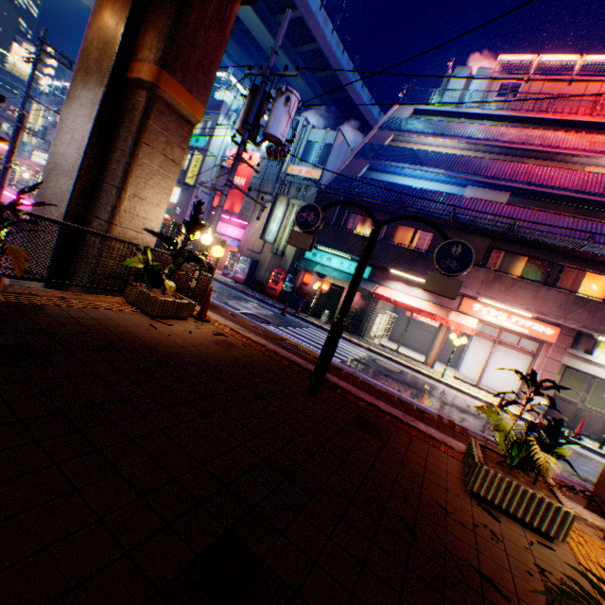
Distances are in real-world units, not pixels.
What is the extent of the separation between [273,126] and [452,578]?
11.4m

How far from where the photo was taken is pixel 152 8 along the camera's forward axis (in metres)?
6.55

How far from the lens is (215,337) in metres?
6.48

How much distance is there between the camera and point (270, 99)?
35.5 feet

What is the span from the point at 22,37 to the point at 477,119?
118220 mm

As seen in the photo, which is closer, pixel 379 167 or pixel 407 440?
pixel 407 440

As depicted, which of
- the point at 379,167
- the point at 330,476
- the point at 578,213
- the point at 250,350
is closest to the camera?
the point at 330,476

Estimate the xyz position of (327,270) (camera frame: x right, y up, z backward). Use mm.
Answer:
(1517, 1917, -18312)

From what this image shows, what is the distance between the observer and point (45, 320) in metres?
4.23

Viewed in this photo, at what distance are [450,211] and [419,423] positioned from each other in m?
12.8

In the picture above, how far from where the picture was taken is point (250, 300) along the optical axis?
17.4 meters

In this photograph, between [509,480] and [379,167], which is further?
[379,167]

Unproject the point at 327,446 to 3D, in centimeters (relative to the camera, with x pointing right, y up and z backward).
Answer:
(31, -179, -376)

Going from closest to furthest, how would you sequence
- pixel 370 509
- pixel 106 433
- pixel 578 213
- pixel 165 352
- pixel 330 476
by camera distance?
pixel 106 433 < pixel 370 509 < pixel 330 476 < pixel 165 352 < pixel 578 213

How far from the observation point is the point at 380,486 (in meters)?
3.35

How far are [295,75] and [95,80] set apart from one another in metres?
5.84

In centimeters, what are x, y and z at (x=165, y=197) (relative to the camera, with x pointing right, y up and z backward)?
(-346, 267, -766)

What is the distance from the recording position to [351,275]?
58.3 ft

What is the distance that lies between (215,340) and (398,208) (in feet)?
43.4

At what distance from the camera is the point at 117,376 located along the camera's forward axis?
3.53 metres

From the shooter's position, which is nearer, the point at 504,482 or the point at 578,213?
the point at 504,482

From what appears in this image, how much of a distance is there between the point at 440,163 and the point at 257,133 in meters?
11.9

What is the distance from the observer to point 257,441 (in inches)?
130
